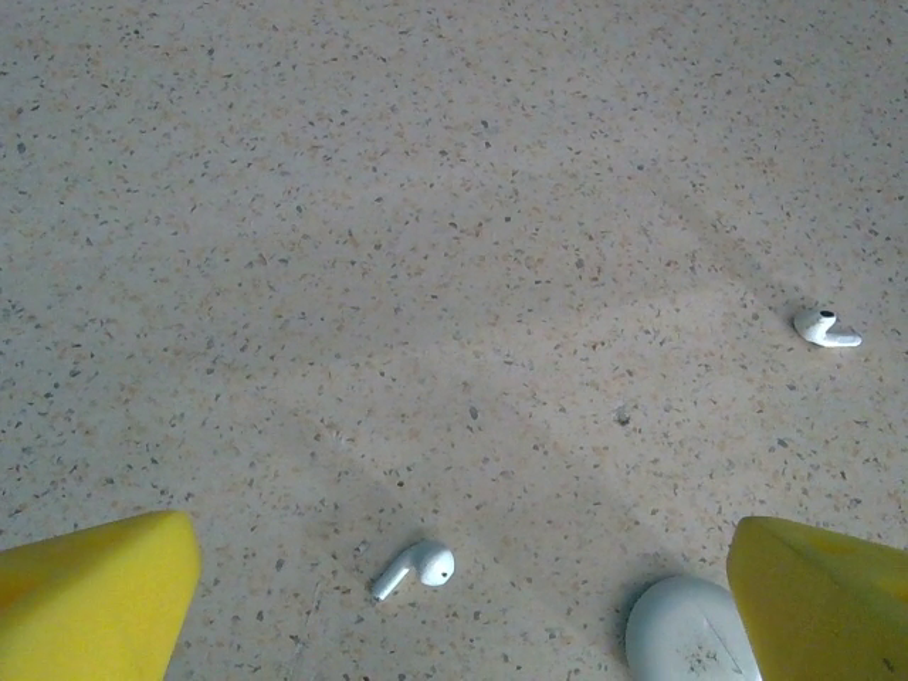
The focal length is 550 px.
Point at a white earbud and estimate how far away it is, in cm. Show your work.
Pixel: (436, 563)
Opposite edges: (379, 575), (453, 557)
Size in pixels = sqrt((453 - 379)^2 + (575 - 557)^2) = 76 px
Actual size: about 2.9 cm
Distance from the camera = focal length * actual size / size in pixels = 550 * 2.9 / 76 = 21.0 cm
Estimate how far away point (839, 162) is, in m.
0.284
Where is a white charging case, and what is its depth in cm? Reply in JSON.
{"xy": [688, 633], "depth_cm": 19.7}
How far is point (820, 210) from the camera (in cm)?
27.5
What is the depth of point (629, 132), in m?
0.277
